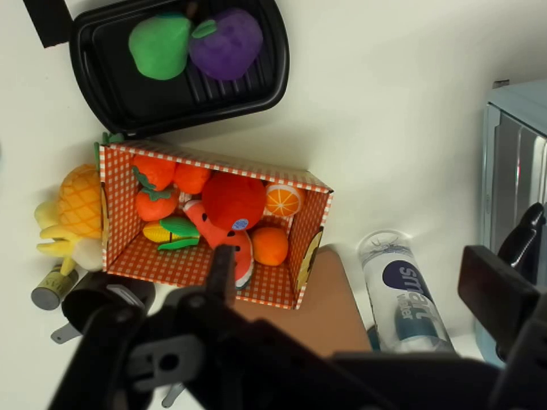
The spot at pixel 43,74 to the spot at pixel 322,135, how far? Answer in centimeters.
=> 36.9 centimeters.
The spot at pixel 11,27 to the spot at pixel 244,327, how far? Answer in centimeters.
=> 57.3 centimeters.
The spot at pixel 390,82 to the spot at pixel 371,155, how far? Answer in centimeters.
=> 9.5 centimeters.
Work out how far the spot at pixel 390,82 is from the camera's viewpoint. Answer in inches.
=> 20.2 inches.
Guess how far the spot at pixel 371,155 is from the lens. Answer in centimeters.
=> 55.7 centimeters.
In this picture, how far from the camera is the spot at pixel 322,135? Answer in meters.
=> 0.548 meters.
